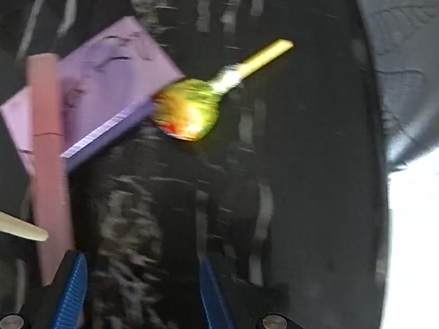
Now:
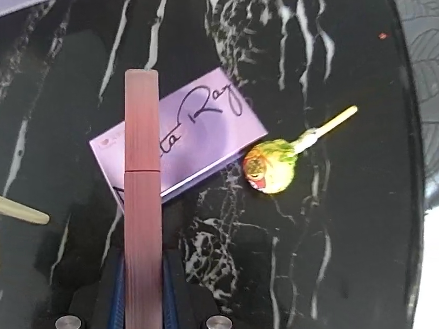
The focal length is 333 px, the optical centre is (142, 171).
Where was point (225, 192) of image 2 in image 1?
[141, 145]
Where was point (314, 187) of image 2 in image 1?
[243, 132]
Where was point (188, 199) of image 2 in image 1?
[103, 158]
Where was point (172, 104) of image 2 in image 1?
[77, 58]
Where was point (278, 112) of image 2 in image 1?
[198, 55]
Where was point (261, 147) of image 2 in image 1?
[170, 88]
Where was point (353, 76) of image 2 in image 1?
[287, 12]
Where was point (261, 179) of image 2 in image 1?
[172, 123]
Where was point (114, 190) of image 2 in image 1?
[25, 154]
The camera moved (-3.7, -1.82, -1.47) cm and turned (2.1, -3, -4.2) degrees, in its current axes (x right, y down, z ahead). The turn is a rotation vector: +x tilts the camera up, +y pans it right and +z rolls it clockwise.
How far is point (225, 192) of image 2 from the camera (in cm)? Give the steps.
Match in image 1: (141, 145)
Lens distortion: small
Without the rotation = (141, 145) rotated by (-2.1, 3, 4.2) degrees = (160, 158)
Shift in x = 160 − 225 = -65 px
Pixels from centre = 160 − 142 = 18 px
Depth = (focal length × move right − pixels from centre × move ahead) / shift = (333 × (-3.7) − 18 × (-1.47)) / (-65) = (-1232.1 − (-26.46)) / (-65) = -1205.64 / (-65) = 18.5 cm
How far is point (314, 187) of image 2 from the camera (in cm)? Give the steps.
Match in image 1: (243, 132)
Lens distortion: too large to triangulate
Estimated depth ≈ 16.8 cm
